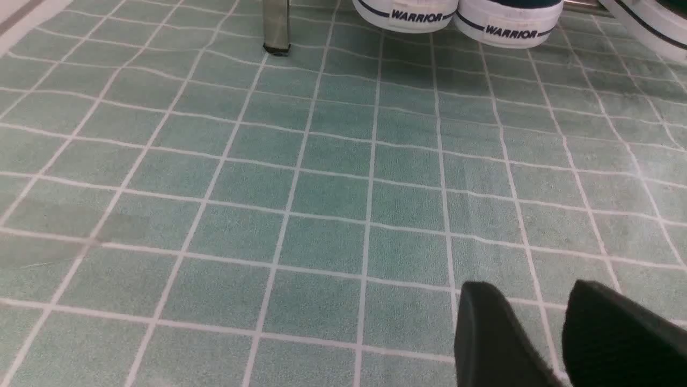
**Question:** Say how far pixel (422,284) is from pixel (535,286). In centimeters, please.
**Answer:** Approximately 6.6 centimeters

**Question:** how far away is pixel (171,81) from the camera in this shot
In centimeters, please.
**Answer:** Approximately 38.8 centimeters

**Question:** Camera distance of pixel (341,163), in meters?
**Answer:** Approximately 0.340 meters

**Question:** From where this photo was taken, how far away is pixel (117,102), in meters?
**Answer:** Approximately 0.361 meters

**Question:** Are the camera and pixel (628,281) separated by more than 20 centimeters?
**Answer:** Yes

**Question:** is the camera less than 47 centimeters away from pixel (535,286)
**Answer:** Yes

